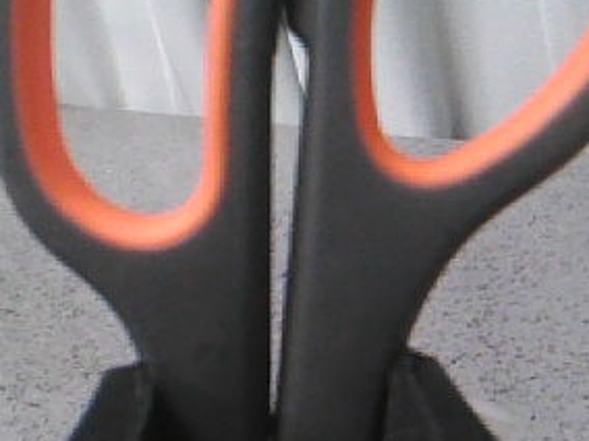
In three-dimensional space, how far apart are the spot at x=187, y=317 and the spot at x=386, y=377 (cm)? approx. 2.1 cm
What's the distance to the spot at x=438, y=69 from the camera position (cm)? approx. 60.7 cm
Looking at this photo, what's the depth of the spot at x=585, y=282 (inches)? approx. 16.1 in
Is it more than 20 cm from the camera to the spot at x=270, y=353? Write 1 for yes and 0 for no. 0
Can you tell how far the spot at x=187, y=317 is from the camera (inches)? approx. 4.1 in
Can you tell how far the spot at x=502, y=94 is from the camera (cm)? approx. 59.1 cm
